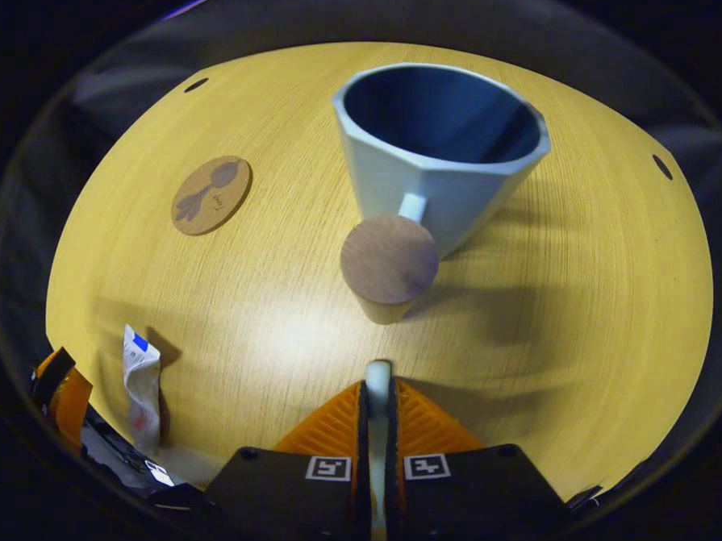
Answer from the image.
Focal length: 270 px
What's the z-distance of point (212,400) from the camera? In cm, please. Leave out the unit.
13.9
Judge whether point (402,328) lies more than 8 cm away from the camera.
Yes.
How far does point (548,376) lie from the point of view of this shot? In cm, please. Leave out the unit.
12.2
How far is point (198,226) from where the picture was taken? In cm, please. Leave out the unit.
17.2
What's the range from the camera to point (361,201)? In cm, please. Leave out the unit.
11.7
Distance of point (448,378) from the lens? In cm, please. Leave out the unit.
13.1
